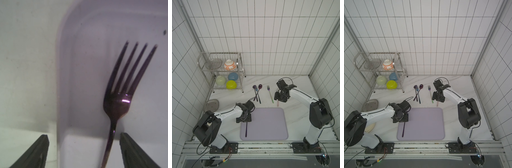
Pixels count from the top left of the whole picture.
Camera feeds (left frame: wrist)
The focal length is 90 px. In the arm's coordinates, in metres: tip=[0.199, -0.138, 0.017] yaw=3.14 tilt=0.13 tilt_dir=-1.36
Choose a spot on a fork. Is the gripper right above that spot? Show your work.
Fork: at (117, 100)
Where the gripper would land: (78, 137)
Error right in the picture ~ 0.033 m
Error up in the picture ~ 0.041 m
Picture right, in the arm's axes = (cos(yaw), sin(yaw)) = (cos(3.14), sin(3.14)) = (-1.000, 0.002)
Picture up, in the arm's axes = (-sin(yaw), cos(yaw)) = (-0.002, -1.000)
Move = error right * picture right + error up * picture up = 0.033 * (-1.000, 0.002) + 0.041 * (-0.002, -1.000) = (-0.033, -0.041) m
Target = tip + move = (0.199, -0.138) + (-0.033, -0.041) = (0.166, -0.179) m
Length of the move = sqrt((-0.033)**2 + (-0.041)**2) = 0.053 m
Lined up (within 0.02 m)? 0.053 >= 0.02, so no
